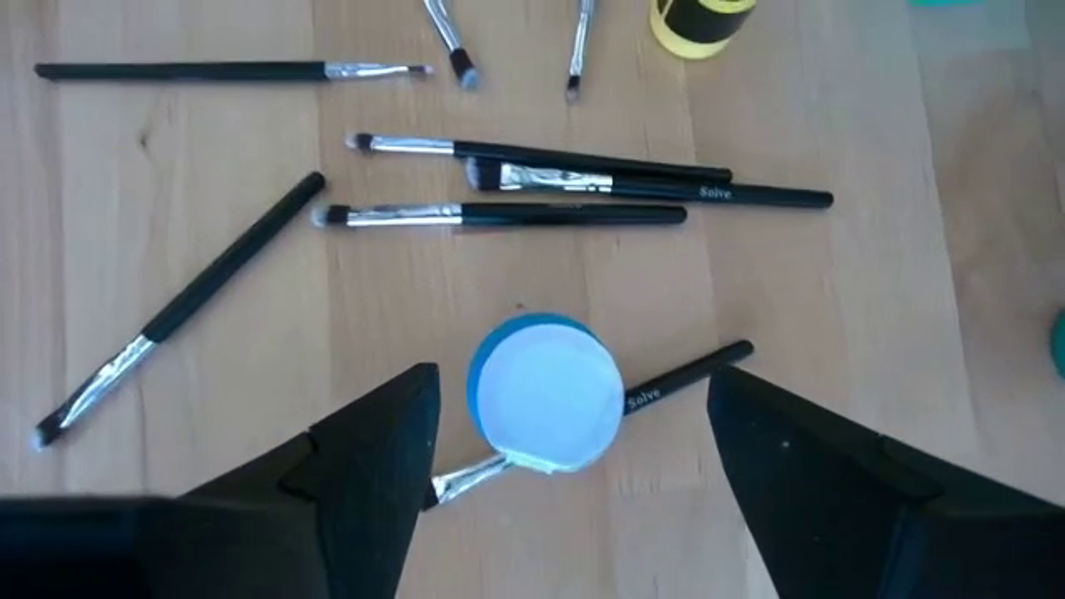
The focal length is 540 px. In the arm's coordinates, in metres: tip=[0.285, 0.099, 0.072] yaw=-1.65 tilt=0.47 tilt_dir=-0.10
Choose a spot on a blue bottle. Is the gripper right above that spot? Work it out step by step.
Blue bottle: at (544, 396)
Going straight down, the gripper lands at: (582, 387)
Offset right in the picture ≈ -0.008 m
Offset up in the picture ≈ -0.002 m
Picture right, in the arm's axes = (cos(yaw), sin(yaw)) = (cos(-1.65), sin(-1.65)) = (-0.079, -0.997)
Picture up, in the arm's axes = (-sin(yaw), cos(yaw)) = (0.997, -0.079)
Move = offset right · picture right + offset up · picture up = -0.008 · (-0.079, -0.997) + (-0.002) · (0.997, -0.079) = (-0.001, 0.008) m
Target = tip + move = (0.285, 0.099) + (-0.001, 0.008) = (0.284, 0.107) m
Distance to move = √((-0.001)² + 0.008²) = 0.008 m
Lined up (within 0.02 m)? 0.008 < 0.02, so yes
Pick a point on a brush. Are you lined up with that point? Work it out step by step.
Brush: at (668, 383)
Going straight down, the gripper lands at: (582, 387)
Offset right in the picture ≈ 0.039 m
Offset up in the picture ≈ -0.004 m
Picture right, in the arm's axes = (cos(yaw), sin(yaw)) = (cos(-1.65), sin(-1.65)) = (-0.079, -0.997)
Picture up, in the arm's axes = (-sin(yaw), cos(yaw)) = (0.997, -0.079)
Move = offset right · picture right + offset up · picture up = 0.039 · (-0.079, -0.997) + (-0.004) · (0.997, -0.079) = (-0.007, -0.039) m
Target = tip + move = (0.285, 0.099) + (-0.007, -0.039) = (0.278, 0.060) m
Distance to move = √((-0.007)² + (-0.039)²) = 0.040 m
Lined up (within 0.02 m)? 0.040 ≥ 0.02, so no
